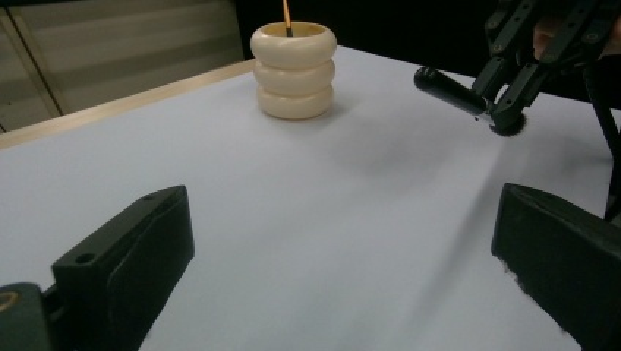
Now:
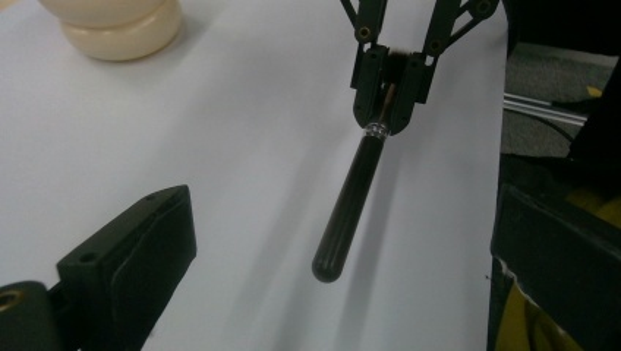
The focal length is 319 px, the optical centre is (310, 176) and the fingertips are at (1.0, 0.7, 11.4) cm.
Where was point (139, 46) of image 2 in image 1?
[300, 111]
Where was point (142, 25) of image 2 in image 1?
[306, 99]
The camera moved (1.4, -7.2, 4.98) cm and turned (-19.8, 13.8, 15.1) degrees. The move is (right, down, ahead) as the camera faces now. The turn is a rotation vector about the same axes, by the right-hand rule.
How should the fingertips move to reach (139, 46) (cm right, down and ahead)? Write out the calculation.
In image 1: (300, 111)
Lens distortion: small
Corrected for the turn = (300, 111) rotated by (19.8, -13.8, -15.1) degrees = (177, -6)
Disparity in y = -6 - 46 = -52 px
Pixels from centre = -6 - 176 = -182 px
Depth = (focal length × move down - pixels from centre × move ahead) / disparity = (319 × (-7.2) - (-182) × 4.98) / (-52) = (-2296.8 - (-906.36)) / (-52) = -1390.44 / (-52) = 26.7 cm
Right of the camera = (x - centre x) × depth / focal length = (139 - 310) × 26.7 / 319 = -14.3 cm
Down from the camera = (y - centre y) × depth / focal length = (46 - 176) × 26.7 / 319 = -10.9 cm
From the fingertips = (right, down, depth) - fingertips = (-14.3, -10.9, 26.7) - (1.0, 0.7, 11.4) = (-15.3, -11.6, 15.3) cm
Would closing now pinch that exact spot? no
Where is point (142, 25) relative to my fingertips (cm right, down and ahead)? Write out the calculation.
In image 1: (306, 99)
Lens distortion: small
Corrected for the turn = (306, 99) rotated by (19.8, -13.8, -15.1) degrees = (179, -24)
Disparity in y = -24 - 25 = -49 px
Pixels from centre = -24 - 176 = -200 px
Depth = (focal length × move down - pixels from centre × move ahead) / disparity = (319 × (-7.2) - (-200) × 4.98) / (-49) = (-2296.8 - (-996)) / (-49) = -1300.8 / (-49) = 26.5 cm
Right of the camera ≈ -14.1 cm
Down from the camera ≈ -12.7 cm
From the fingertips = (right, down, depth) - fingertips = (-14.1, -12.7, 26.5) - (1.0, 0.7, 11.4) = (-15.1, -13.4, 15.1) cm
Would closing now pinch that exact spot? no
